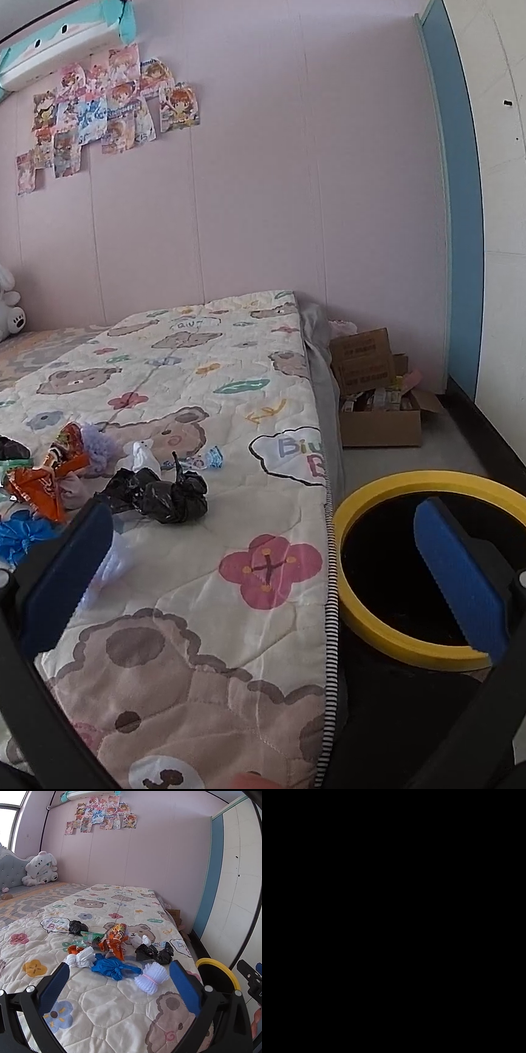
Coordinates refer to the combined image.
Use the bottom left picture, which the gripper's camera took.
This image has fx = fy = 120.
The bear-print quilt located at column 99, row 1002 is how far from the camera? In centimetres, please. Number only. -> 20.6
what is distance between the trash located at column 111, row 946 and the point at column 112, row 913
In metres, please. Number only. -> 0.427
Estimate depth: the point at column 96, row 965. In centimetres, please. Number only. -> 29.7
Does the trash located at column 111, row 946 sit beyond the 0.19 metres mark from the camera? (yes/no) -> Yes.
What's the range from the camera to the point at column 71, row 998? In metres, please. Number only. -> 0.197
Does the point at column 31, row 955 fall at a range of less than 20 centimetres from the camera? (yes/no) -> No.
